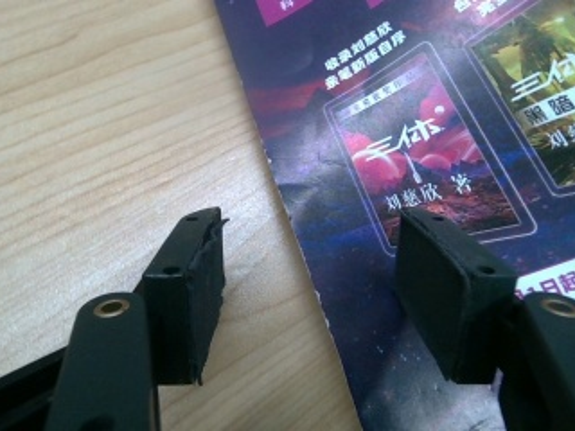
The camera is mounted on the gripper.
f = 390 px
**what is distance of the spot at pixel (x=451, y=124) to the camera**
The spot at pixel (x=451, y=124) sits about 4.6 inches away.

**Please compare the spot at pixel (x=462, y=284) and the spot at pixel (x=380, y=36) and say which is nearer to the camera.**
The spot at pixel (x=462, y=284) is in front.

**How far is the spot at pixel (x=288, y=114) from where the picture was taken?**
I'd estimate 5.2 inches.

